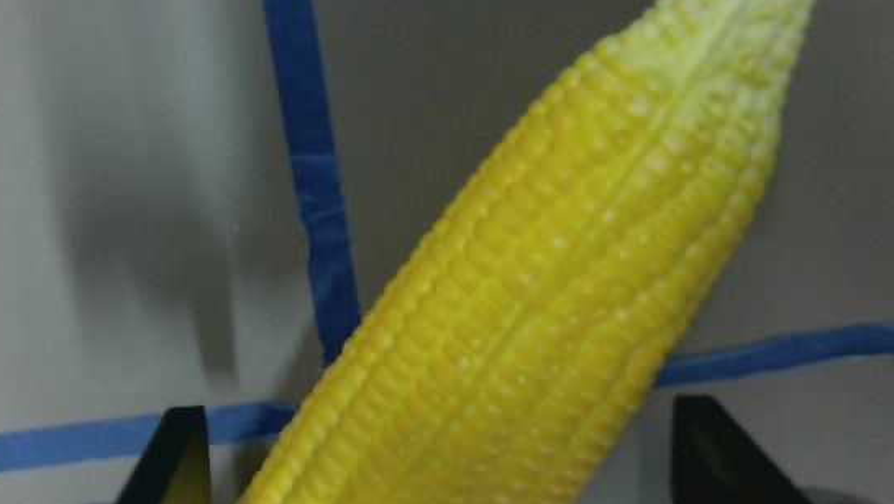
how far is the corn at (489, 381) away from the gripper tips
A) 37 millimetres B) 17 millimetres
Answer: A
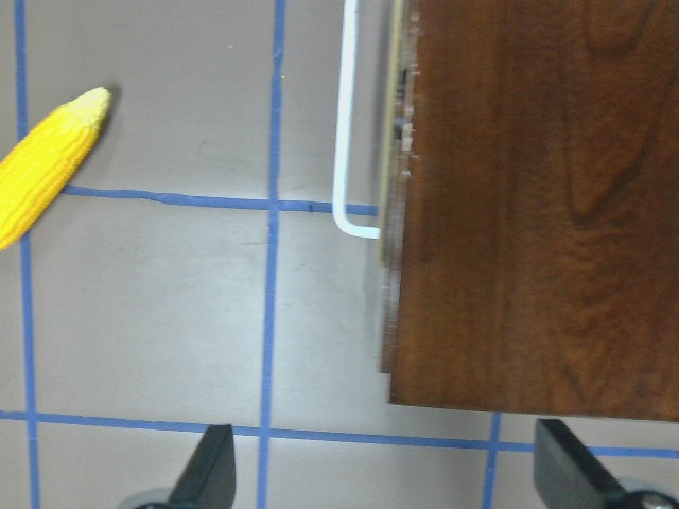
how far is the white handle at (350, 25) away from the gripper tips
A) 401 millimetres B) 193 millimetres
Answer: A
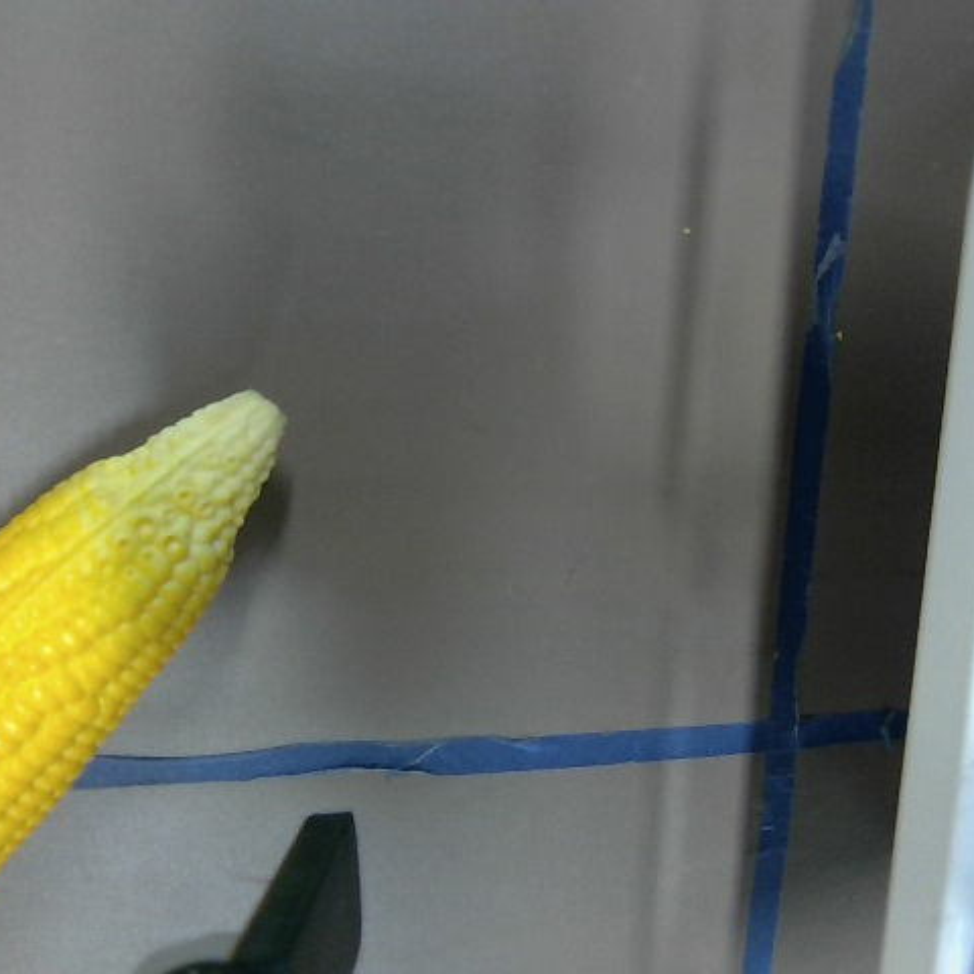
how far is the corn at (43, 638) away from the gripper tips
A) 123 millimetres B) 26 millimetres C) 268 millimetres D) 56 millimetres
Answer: A
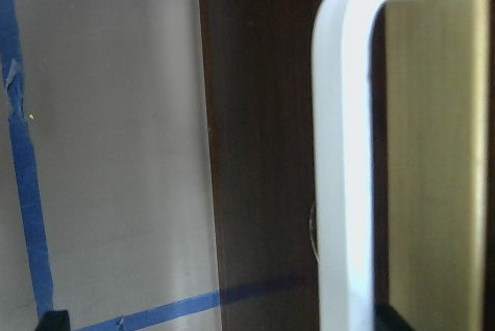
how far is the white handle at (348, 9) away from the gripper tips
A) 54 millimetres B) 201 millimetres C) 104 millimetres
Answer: C
